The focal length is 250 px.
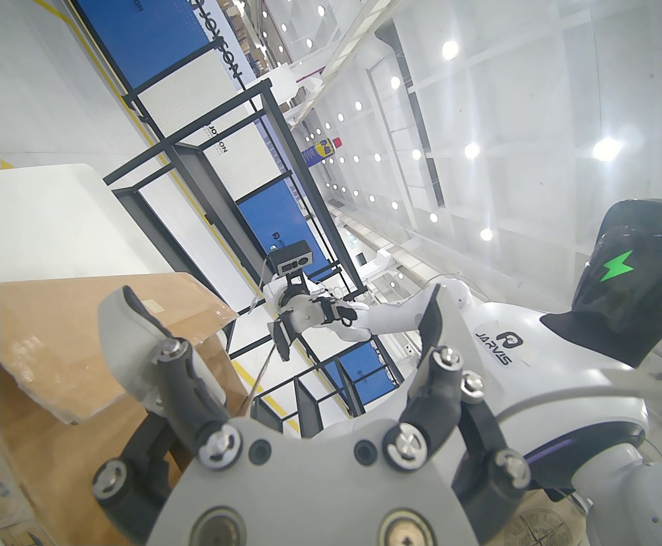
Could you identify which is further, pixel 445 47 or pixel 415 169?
pixel 415 169

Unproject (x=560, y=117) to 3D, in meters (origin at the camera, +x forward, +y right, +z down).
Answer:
(2.746, 3.005, -1.966)

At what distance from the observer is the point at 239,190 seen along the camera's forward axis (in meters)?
2.947

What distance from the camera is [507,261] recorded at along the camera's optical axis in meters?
4.457

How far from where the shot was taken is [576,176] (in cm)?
293.4

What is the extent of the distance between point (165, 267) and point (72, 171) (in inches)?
11.22

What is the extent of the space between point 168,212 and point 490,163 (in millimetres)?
4606

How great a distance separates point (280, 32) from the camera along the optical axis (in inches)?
174.35

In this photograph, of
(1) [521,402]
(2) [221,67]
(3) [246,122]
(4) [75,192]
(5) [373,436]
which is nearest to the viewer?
(5) [373,436]

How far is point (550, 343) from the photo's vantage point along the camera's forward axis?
0.352 meters

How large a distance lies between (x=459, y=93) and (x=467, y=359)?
16.699 feet

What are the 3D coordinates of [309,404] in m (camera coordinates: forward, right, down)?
(1.816, -0.052, 0.939)

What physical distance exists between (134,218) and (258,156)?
7.099 feet

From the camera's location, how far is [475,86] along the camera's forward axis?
3419mm

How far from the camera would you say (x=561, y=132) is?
282.3 centimetres

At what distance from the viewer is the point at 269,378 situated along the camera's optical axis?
238.0 centimetres

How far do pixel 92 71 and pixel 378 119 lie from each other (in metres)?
4.602

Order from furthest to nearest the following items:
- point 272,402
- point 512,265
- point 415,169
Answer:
point 415,169 → point 512,265 → point 272,402

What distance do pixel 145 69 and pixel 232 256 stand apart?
2.088 metres

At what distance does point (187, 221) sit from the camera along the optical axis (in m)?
2.480

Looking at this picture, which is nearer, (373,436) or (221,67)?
(373,436)

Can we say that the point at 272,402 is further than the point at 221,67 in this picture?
No

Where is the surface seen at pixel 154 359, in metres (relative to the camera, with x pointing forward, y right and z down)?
(0.071, -0.048, 0.024)
